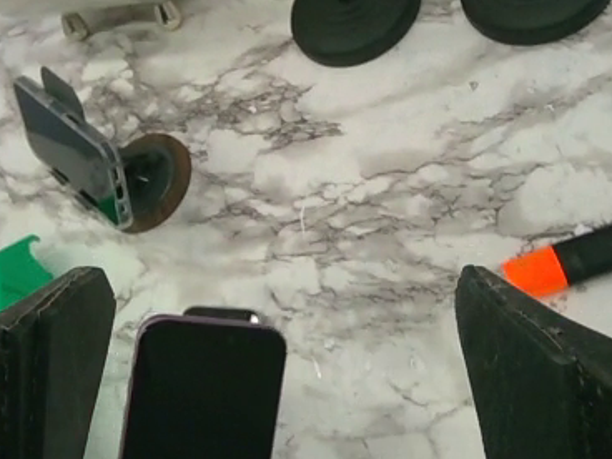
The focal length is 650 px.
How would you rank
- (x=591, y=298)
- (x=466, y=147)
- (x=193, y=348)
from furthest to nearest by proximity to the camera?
(x=466, y=147) > (x=591, y=298) > (x=193, y=348)

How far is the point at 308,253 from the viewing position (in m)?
0.480

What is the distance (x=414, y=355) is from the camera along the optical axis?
42.2 cm

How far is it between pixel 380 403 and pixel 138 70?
0.400 metres

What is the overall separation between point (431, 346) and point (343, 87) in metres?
0.220

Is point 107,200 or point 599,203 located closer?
point 599,203

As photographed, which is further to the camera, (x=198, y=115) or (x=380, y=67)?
(x=198, y=115)

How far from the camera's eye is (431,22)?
0.508 metres

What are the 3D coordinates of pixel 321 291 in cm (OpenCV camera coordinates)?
(1.1, 4.4, 46.4)

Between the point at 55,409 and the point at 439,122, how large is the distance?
399 mm

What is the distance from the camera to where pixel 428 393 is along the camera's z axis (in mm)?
410

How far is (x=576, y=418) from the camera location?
0.084 metres

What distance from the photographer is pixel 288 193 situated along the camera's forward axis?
0.507 metres

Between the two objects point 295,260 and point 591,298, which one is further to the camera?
point 295,260

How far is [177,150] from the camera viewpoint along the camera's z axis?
1.848 ft

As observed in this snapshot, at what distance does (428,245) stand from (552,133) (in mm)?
112

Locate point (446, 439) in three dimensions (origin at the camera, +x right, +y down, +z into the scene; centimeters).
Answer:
(8.4, 12.6, 39.5)

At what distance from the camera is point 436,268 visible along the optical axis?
0.435 metres

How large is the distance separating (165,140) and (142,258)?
107mm

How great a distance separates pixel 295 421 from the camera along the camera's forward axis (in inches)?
17.27

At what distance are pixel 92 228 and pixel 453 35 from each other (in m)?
0.349

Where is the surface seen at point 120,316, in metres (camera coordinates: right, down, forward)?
(-0.150, 0.070, 0.531)

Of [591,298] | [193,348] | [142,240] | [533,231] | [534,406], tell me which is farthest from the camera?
[142,240]
